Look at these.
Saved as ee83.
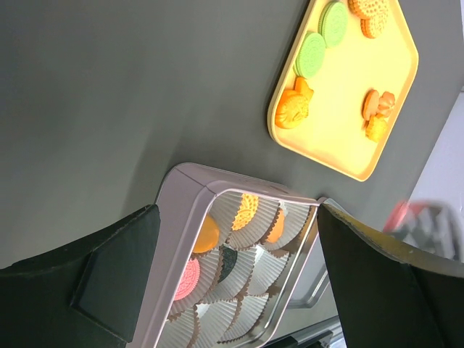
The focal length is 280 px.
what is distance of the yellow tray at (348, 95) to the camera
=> Around 14.6 inches
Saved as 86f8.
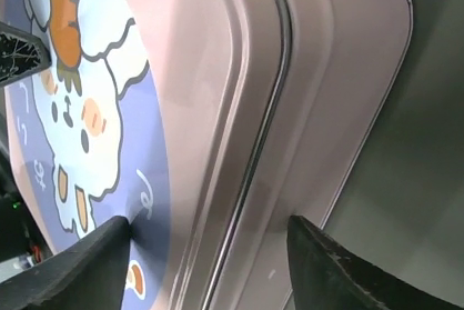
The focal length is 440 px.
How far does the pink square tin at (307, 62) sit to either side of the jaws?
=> 0.9 inches to the right
